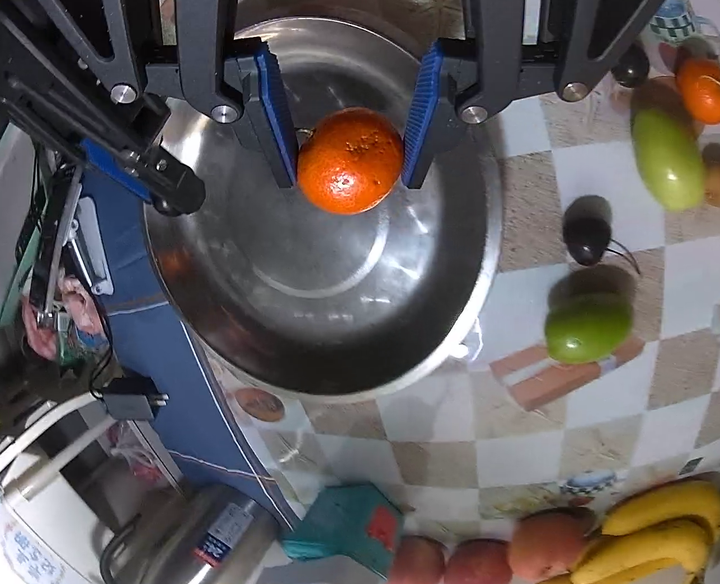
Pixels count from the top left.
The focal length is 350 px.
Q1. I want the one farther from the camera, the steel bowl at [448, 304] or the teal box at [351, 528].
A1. the teal box

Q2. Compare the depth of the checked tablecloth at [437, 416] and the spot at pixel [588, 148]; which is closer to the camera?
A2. the spot at pixel [588, 148]

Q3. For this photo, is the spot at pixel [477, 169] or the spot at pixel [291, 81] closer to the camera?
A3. the spot at pixel [477, 169]

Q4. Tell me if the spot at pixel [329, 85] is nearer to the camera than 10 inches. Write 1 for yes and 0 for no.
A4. 1

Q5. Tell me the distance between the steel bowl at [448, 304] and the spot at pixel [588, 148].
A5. about 4.4 inches

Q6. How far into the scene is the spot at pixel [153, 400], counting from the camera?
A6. about 13.3 inches

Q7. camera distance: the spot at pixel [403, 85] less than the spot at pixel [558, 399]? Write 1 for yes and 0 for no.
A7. 1

